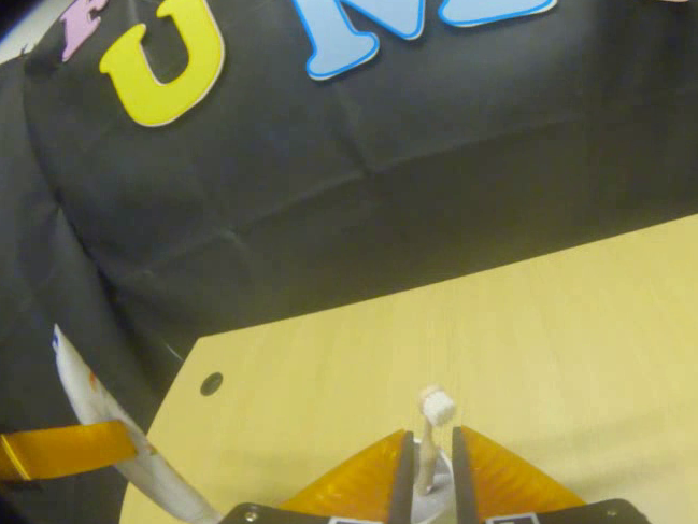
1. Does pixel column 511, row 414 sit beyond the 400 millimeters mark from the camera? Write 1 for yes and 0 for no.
0
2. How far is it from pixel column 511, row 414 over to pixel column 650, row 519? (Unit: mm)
About 163 millimeters.
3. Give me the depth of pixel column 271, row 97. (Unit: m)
About 0.453 meters.
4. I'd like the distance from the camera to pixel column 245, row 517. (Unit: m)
About 0.067 meters.
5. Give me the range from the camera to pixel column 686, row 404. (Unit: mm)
About 159 millimeters.
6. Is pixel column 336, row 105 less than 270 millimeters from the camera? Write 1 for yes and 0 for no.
0
